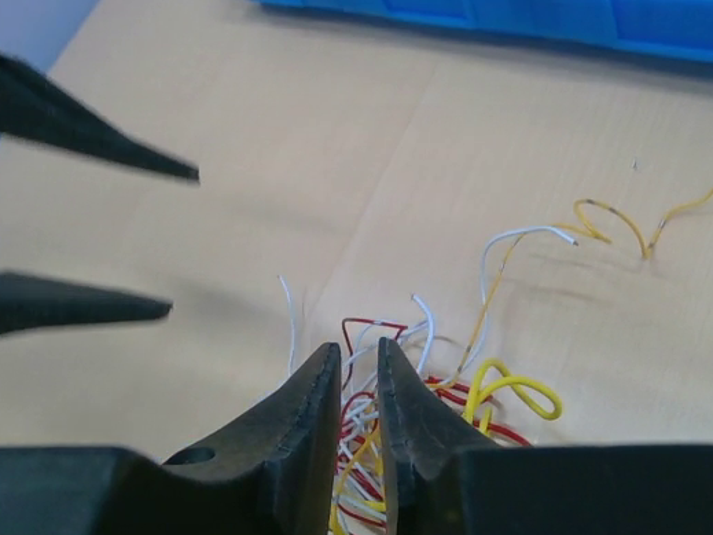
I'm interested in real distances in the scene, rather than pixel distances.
* **measured distance the spot at pixel (282, 90) to the spot at pixel (403, 41):** 10 centimeters
* **range to the spot at pixel (282, 90):** 42 centimeters
* **viewer distance to the spot at pixel (423, 59):** 36 centimeters
* **spatial distance the spot at pixel (329, 362) to the spot at pixel (580, 367):** 15 centimeters
